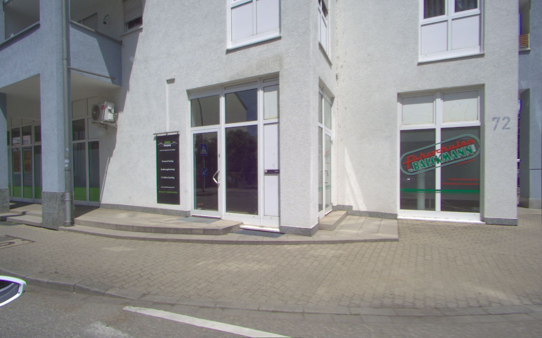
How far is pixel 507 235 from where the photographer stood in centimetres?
585

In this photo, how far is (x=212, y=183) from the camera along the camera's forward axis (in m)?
15.3

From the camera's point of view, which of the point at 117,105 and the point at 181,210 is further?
the point at 117,105

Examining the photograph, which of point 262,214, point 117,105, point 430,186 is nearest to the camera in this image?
point 262,214

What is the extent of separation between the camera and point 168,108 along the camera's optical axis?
24.6 feet

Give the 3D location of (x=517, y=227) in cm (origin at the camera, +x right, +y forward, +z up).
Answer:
(572, 646, -120)

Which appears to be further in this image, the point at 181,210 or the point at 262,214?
the point at 181,210

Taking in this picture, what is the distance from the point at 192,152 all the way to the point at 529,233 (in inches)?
312

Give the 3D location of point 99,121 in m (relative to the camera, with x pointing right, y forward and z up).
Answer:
(-5.19, 8.39, 1.55)

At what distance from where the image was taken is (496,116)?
6.73 m

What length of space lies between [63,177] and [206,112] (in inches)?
185

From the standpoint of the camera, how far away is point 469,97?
7.05m

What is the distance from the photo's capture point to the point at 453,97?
23.5ft

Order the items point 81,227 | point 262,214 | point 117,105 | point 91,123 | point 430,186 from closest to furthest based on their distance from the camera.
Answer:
point 262,214, point 81,227, point 430,186, point 117,105, point 91,123

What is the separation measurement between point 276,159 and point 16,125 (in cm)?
1238

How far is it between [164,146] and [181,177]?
3.21 ft

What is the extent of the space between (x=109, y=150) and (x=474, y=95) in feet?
34.5

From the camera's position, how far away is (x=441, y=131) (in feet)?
23.8

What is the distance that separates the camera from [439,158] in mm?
7289

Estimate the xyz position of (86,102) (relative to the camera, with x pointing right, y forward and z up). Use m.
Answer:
(-6.49, 9.71, 2.43)

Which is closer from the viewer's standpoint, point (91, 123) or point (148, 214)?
point (148, 214)

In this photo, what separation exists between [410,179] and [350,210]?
1.79 m

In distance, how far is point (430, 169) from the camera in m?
7.40
